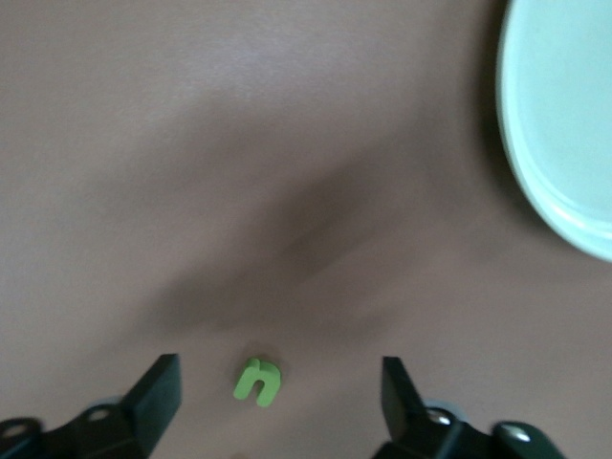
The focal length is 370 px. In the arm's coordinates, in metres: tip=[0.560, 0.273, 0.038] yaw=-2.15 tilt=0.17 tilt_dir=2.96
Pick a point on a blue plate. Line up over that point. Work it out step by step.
Blue plate: at (556, 50)
Where the gripper would land: (282, 317)
Gap right in the picture: about 0.132 m
Gap up in the picture: about 0.135 m
Picture right, in the arm's axes = (cos(yaw), sin(yaw)) = (cos(-2.15), sin(-2.15)) = (-0.547, -0.837)
Picture up, in the arm's axes = (-sin(yaw), cos(yaw)) = (0.837, -0.547)
Move = gap right * picture right + gap up * picture up = 0.132 * (-0.547, -0.837) + 0.135 * (0.837, -0.547) = (0.041, -0.184) m
Goal = tip + move = (0.560, 0.273) + (0.041, -0.184) = (0.601, 0.089) m
Distance to move = sqrt(0.041^2 + (-0.184)^2) = 0.189 m
Lined up to begin with (within 0.02 m)? 0.189 >= 0.02, so no
